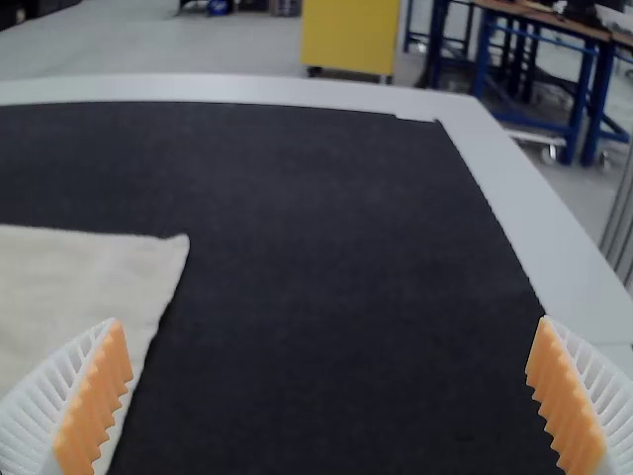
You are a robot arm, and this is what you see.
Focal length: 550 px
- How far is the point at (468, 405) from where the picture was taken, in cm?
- 34.7 cm, roughly.
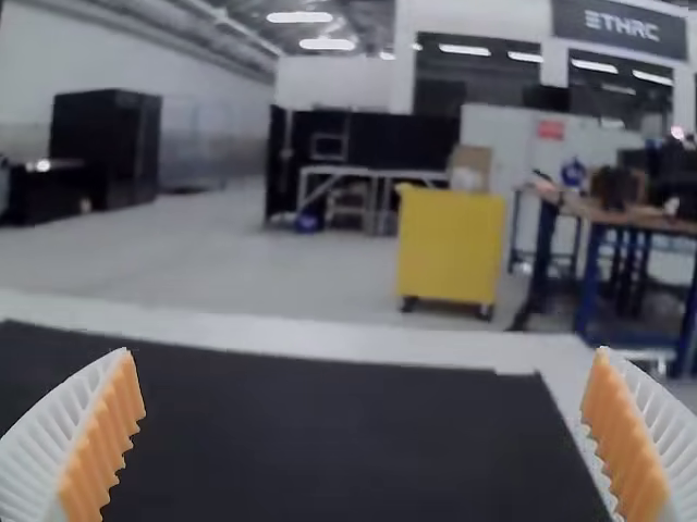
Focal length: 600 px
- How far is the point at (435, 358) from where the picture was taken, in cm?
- 101.2 cm, roughly.
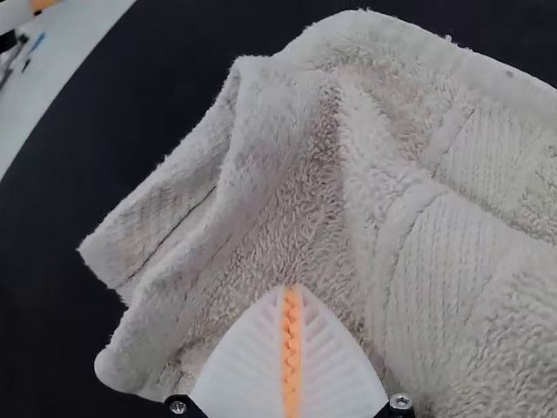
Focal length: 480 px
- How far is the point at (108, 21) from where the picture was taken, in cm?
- 40.2 cm, roughly.
